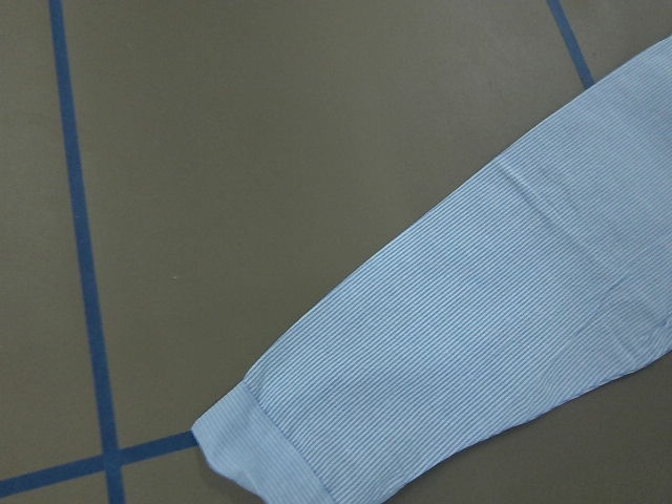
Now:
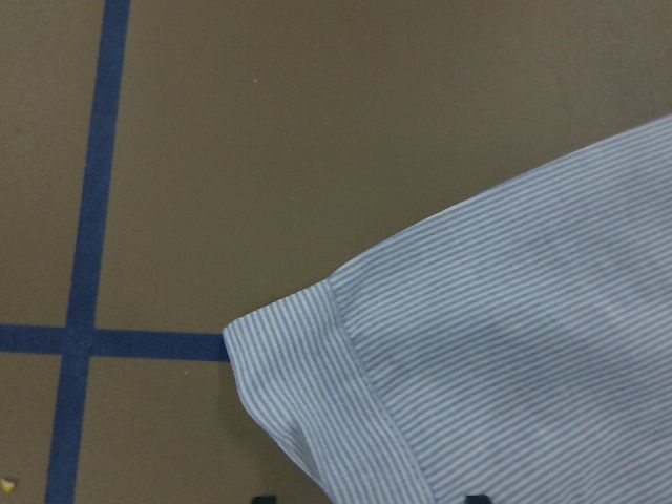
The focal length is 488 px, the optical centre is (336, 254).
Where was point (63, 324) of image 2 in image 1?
[101, 453]
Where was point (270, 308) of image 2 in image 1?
[214, 407]
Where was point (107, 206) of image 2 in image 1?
[107, 377]
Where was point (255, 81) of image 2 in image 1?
[172, 278]
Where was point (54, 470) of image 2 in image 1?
out of view
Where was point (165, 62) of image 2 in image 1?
[118, 283]
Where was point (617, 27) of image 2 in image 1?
[373, 178]
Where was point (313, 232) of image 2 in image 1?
[228, 355]
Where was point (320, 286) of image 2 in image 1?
[239, 386]
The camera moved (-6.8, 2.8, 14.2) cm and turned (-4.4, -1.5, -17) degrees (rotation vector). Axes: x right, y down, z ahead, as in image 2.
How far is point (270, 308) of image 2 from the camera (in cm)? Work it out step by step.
Match in image 1: (214, 407)
Lens distortion: small
With the camera's turn undone = (214, 407) rotated by (4.4, 1.5, 17) degrees = (196, 327)
Parallax in x = 196 - 270 = -74 px
Pixels from centre = 196 - 336 = -140 px
Depth = (focal length * move right - pixels from centre * move ahead) / parallax = (488 * (-6.8) - (-140) * 14.2) / (-74) = (-3318.4 - (-1988)) / (-74) = -1330.4 / (-74) = 18.0 cm
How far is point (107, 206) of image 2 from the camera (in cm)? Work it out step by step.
Match in image 1: (107, 377)
Lens distortion: small
With the camera's turn undone = (107, 377) rotated by (4.4, 1.5, 17) degrees = (105, 269)
Parallax in y = 269 - 206 = 63 px
Pixels from centre = 269 - 254 = 15 px
Depth = (focal length * move down - pixels from centre * move ahead) / parallax = (488 * 2.8 - 15 * 14.2) / 63 = (1366.4 - 213) / 63 = 1153.4 / 63 = 18.3 cm
